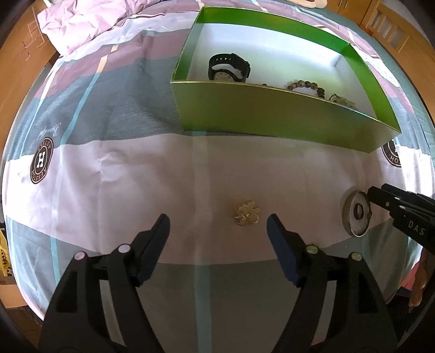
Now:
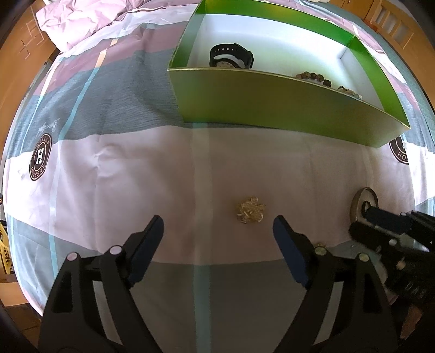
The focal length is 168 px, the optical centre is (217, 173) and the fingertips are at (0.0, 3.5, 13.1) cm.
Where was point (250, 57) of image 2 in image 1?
[247, 67]
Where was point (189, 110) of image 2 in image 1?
[189, 118]
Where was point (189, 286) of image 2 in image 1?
[190, 285]
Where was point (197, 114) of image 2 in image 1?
[197, 123]
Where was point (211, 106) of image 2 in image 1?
[210, 116]
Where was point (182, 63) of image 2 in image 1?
[184, 74]
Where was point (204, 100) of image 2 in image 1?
[203, 110]
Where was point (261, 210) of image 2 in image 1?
[257, 213]
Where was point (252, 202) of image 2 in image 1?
[249, 205]
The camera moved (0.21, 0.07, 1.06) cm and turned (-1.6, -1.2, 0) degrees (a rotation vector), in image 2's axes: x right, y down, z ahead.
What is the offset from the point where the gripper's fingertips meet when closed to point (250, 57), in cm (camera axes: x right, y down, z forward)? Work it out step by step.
Match in image 1: (247, 67)
Lens distortion: too large to triangulate
Estimated depth ≈ 16.5 cm
Right of the camera ≈ 3.9 cm
Down from the camera ≈ -14.1 cm
Offset = (right, down, depth) - fingertips = (3.9, -14.1, 16.5) - (0.0, 3.5, 13.1) = (3.9, -17.6, 3.4) cm
Would the fingertips close on that exact spot? no
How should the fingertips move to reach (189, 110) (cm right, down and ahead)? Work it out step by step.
Match in image 1: (189, 118)
Lens distortion: small
With the camera's turn undone = (189, 118) rotated by (1.6, 1.2, 0) degrees = (192, 113)
Disparity in x = 192 - 189 = 3 px, too small to triangulate
Estimated depth ≈ 14.0 cm
Right of the camera ≈ -2.6 cm
Down from the camera ≈ -5.6 cm
Offset = (right, down, depth) - fingertips = (-2.6, -5.6, 14.0) - (0.0, 3.5, 13.1) = (-2.6, -9.1, 0.9) cm
Would the fingertips close on that exact spot? no
